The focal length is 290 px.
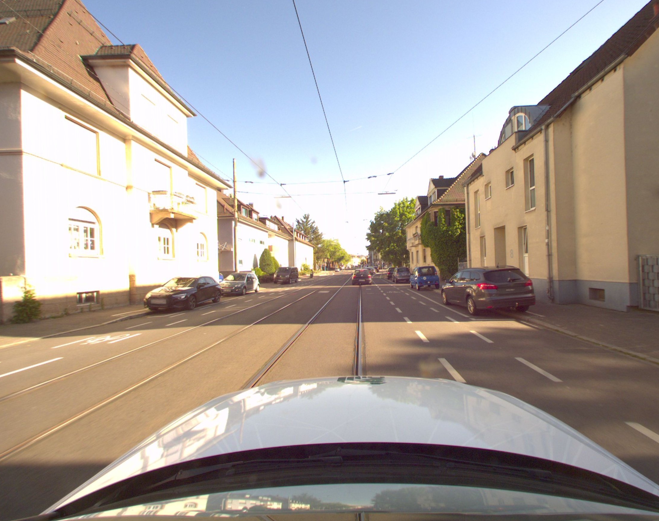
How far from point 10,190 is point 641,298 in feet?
65.9

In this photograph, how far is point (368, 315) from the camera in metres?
9.01

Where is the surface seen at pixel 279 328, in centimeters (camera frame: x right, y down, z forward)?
(-126, 175, 766)

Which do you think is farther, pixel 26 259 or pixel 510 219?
pixel 510 219

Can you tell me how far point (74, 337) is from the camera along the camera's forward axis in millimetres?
8533

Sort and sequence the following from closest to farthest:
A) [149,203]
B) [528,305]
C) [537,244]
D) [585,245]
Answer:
1. [528,305]
2. [585,245]
3. [537,244]
4. [149,203]

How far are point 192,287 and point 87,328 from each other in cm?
412

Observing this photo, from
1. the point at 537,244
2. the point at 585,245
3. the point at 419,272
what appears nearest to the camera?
the point at 585,245

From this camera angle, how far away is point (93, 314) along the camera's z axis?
41.5ft

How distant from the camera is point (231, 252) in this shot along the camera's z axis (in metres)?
31.5

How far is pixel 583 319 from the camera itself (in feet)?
22.6

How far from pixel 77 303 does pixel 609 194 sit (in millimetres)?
19454

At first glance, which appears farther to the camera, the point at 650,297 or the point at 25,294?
the point at 25,294

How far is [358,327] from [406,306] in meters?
3.92

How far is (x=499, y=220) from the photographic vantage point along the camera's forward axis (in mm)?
13588

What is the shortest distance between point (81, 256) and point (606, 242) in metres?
19.0

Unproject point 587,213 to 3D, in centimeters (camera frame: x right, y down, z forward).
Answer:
(857, -154, 885)

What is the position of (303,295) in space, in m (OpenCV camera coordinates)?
(-1.41, 2.00, 16.77)

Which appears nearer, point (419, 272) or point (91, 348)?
point (91, 348)

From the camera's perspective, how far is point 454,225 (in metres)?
24.8

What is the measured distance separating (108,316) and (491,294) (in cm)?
1366

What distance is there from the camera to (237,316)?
997 centimetres

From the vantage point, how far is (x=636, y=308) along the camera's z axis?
7.46 m
